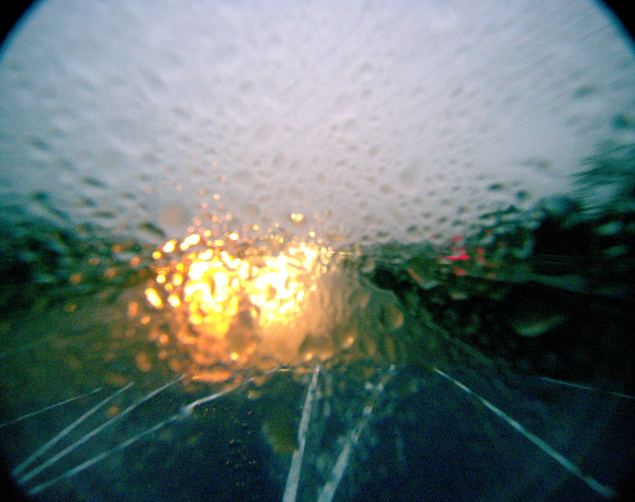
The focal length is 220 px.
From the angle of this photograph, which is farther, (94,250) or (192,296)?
(94,250)

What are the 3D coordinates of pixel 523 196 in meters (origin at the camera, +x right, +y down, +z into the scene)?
(18.56, -5.19, 20.25)

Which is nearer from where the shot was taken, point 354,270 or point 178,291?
point 178,291

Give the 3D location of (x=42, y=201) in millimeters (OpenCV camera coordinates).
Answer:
(-41084, -7659, 33107)

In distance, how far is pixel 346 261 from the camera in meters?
29.2

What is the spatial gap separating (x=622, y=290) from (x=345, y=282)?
29.4 feet

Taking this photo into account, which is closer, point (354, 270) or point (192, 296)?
point (192, 296)

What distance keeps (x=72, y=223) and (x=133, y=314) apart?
193ft

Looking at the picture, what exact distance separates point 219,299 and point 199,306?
103 centimetres

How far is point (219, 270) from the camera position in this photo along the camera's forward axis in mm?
20218

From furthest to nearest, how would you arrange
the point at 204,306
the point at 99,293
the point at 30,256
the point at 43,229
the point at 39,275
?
the point at 43,229
the point at 39,275
the point at 30,256
the point at 99,293
the point at 204,306

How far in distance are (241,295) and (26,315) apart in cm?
634

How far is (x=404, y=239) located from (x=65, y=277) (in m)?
53.0

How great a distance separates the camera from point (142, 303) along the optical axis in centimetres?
814

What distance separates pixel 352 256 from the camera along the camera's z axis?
24.4 metres

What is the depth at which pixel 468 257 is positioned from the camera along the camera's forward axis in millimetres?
16136

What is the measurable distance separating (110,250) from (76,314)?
275ft

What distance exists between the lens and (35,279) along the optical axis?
22126 mm

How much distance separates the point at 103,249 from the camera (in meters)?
66.6

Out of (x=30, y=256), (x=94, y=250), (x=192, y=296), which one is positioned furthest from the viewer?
(x=94, y=250)

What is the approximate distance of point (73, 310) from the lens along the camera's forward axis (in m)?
7.26

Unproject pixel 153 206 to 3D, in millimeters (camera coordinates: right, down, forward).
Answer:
(-12623, -3564, 17016)

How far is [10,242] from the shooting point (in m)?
20.6
